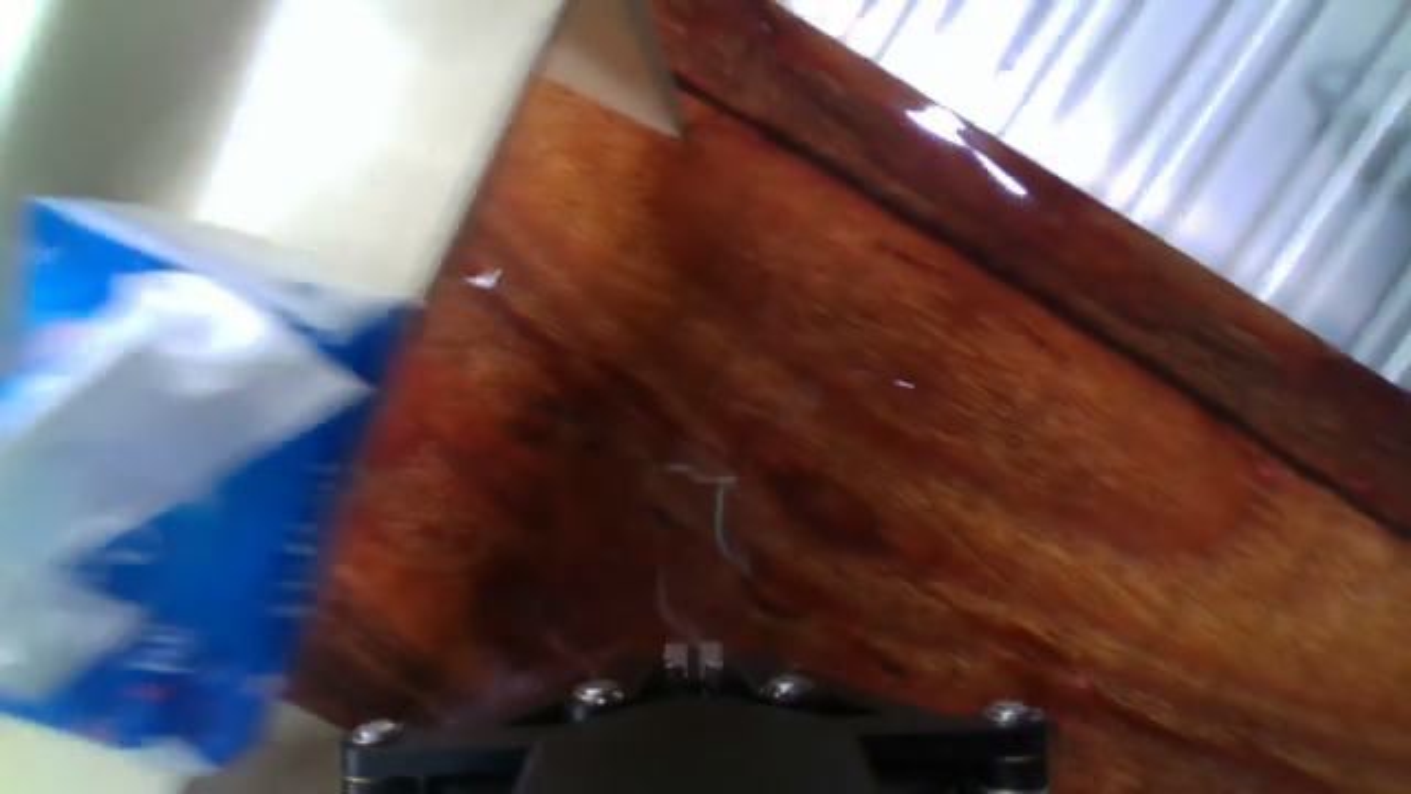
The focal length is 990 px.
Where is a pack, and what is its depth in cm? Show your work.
Position in the image: (157, 488)
Edges: (66, 729), (224, 247)
Size in the image = √((224 − 66)² + (729 − 247)²) = 507 px
Actual size ≈ 13.0 cm
Depth = focal length × actual size ÷ size in the image = 990 × 13.0 ÷ 507 = 25.4 cm
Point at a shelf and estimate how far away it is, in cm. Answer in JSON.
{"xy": [356, 111], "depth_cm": 29.6}
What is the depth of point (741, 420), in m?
0.550
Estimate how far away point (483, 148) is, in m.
0.294
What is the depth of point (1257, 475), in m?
0.532
